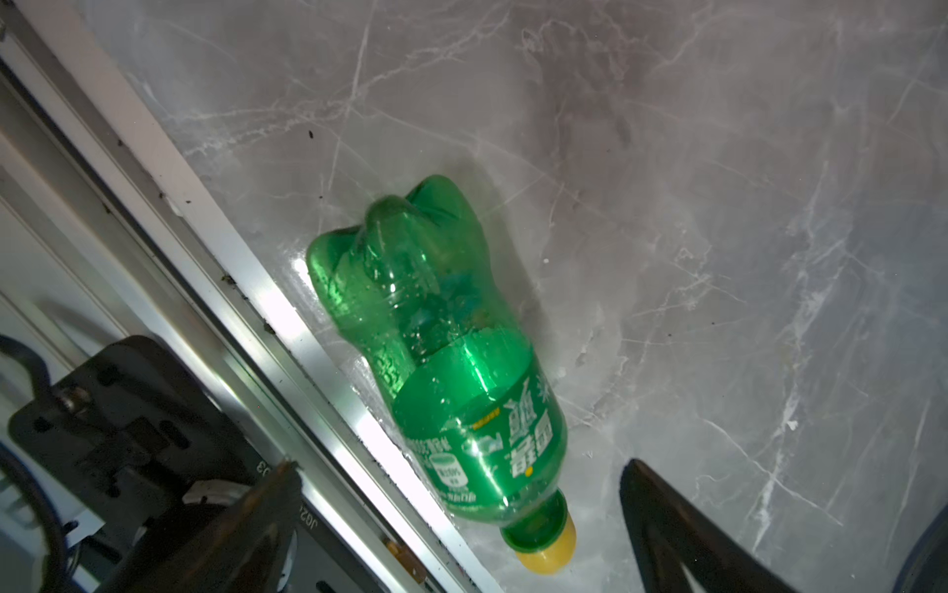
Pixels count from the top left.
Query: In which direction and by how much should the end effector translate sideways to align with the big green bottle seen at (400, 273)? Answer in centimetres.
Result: left 1.7
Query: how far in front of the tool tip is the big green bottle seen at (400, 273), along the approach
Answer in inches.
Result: 1.1
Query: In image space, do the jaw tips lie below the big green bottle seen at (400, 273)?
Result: yes
